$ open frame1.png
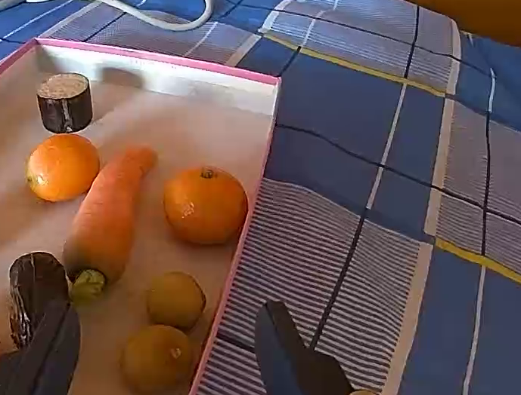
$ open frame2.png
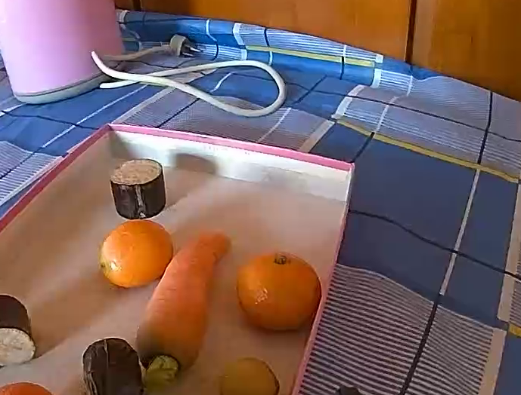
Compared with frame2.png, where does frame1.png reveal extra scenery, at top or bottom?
bottom

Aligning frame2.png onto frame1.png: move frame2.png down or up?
up

